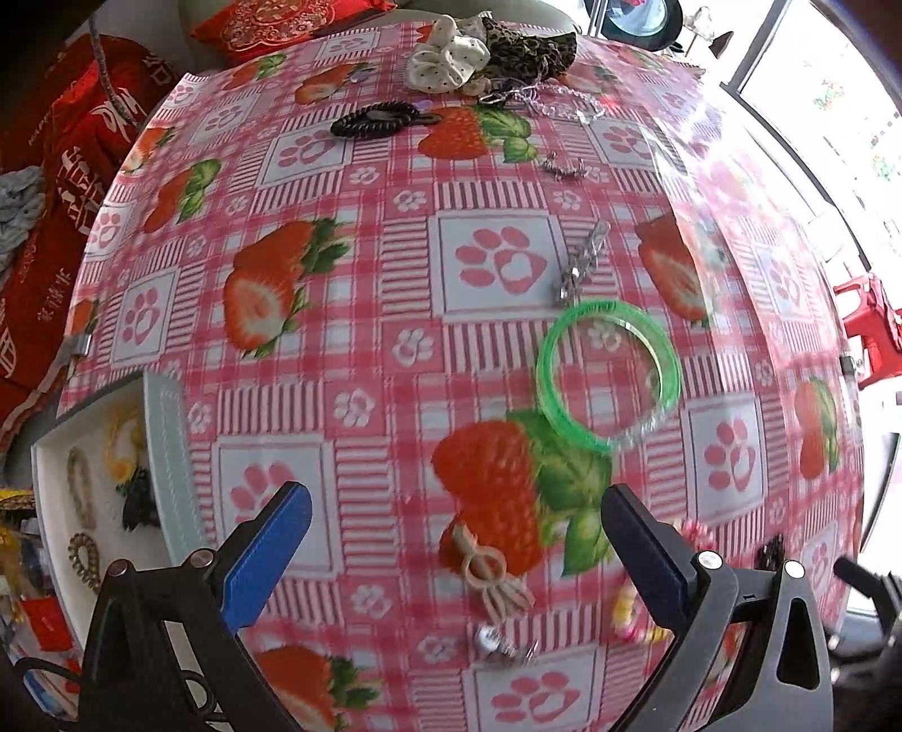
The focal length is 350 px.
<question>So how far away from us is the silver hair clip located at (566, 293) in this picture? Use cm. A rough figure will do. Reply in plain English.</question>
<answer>Looking through the camera, the silver hair clip located at (566, 293) is about 17 cm away.</answer>
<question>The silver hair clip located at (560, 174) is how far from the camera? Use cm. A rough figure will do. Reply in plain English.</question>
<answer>The depth of the silver hair clip located at (560, 174) is 19 cm.</answer>
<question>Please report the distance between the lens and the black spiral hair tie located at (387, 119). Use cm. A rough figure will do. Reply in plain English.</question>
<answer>In camera coordinates, the black spiral hair tie located at (387, 119) has a depth of 20 cm.</answer>
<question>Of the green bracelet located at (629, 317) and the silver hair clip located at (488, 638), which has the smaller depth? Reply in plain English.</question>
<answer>Of the green bracelet located at (629, 317) and the silver hair clip located at (488, 638), nearest the camera position is the silver hair clip.</answer>
